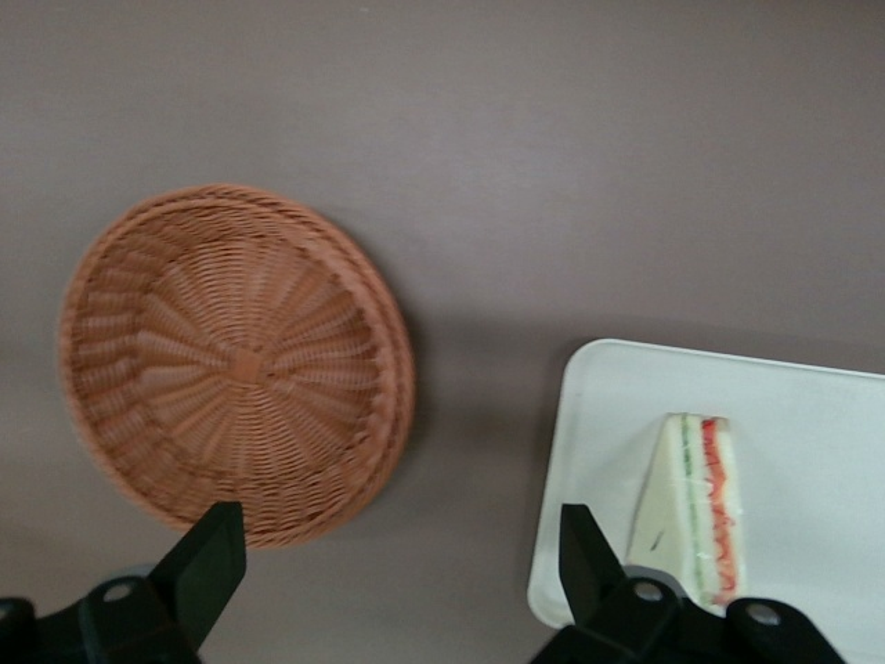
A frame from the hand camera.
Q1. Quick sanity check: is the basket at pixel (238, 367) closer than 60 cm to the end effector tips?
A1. Yes.

